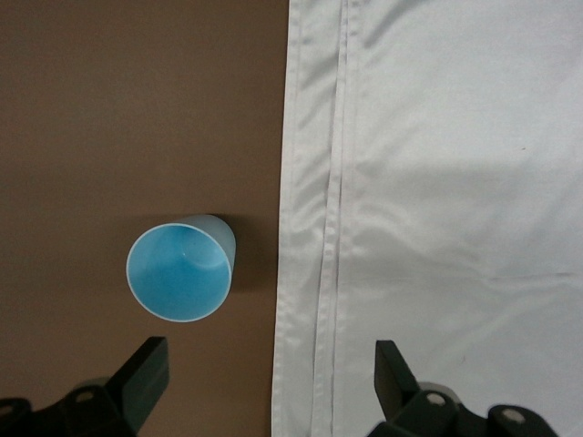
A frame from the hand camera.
Q: In the eye-in-hand camera, how far vertically is the light-blue cup from the gripper's approach line? Measure in mm. A rough figure will do.
A: 11mm up
Q: How far is the light-blue cup from me, looking through this camera? Measure in mm. A rough figure will do.
A: About 330mm
Q: Looking at the image, how far left or right of the fingertips is the light-blue cup? Measure in mm. A rough figure will do.
A: 96mm to the left
